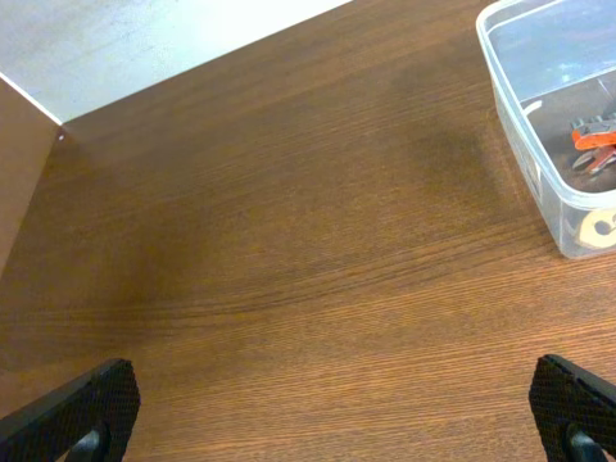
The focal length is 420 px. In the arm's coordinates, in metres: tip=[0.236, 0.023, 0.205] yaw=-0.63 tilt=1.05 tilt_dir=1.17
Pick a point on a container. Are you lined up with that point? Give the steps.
Container: at (574, 50)
Spot straight below the gripper: (457, 447)
Error right in the picture ≈ 0.140 m
Error up in the picture ≈ 0.284 m
Picture right, in the arm's axes = (cos(yaw), sin(yaw)) = (cos(-0.63), sin(-0.63)) = (0.808, -0.589)
Picture up, in the arm's axes = (-sin(yaw), cos(yaw)) = (0.589, 0.808)
Move = error right × picture right + error up × picture up = 0.140 × (0.808, -0.589) + 0.284 × (0.589, 0.808) = (0.280, 0.147) m
Goal = tip + move = (0.236, 0.023) + (0.280, 0.147) = (0.516, 0.170) m
Distance to move = √(0.280² + 0.147²) = 0.316 m
Lined up (within 0.02 m)? 0.316 ≥ 0.02, so no
